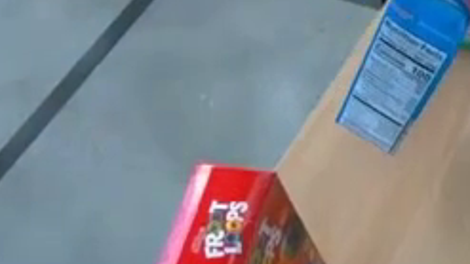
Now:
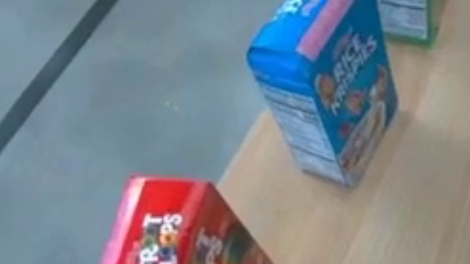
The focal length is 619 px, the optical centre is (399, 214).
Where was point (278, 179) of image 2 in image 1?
[329, 175]
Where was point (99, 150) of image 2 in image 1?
[134, 139]
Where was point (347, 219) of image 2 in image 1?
[396, 219]
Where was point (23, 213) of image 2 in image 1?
[57, 196]
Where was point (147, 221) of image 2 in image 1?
[213, 207]
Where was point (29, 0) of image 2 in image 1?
out of view
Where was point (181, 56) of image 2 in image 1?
[219, 50]
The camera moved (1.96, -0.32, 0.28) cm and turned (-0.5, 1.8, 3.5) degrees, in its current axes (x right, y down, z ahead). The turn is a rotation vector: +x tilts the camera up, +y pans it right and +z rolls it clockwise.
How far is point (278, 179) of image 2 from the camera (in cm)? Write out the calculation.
In image 1: (329, 175)
Lens distortion: small
Corrected for the turn = (329, 175) rotated by (0.5, -1.8, -3.5) degrees = (307, 174)
Disparity in x = 307 - 278 = 29 px
Pixels from centre = 307 - 399 = -92 px
Depth = (focal length × move right - pixels from centre × move ahead) / disparity = (619 × 1.96 - (-92) × 0.28) / 29 = (1213.24 - (-25.76)) / 29 = 1239 / 29 = 42.7 cm
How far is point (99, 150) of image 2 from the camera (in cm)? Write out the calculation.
In image 1: (134, 139)
Lens distortion: small
Corrected for the turn = (134, 139) rotated by (0.5, -1.8, -3.5) degrees = (106, 150)
Disparity in x = 106 - 99 = 7 px, too small to triangulate
Estimated depth ≈ 171.9 cm
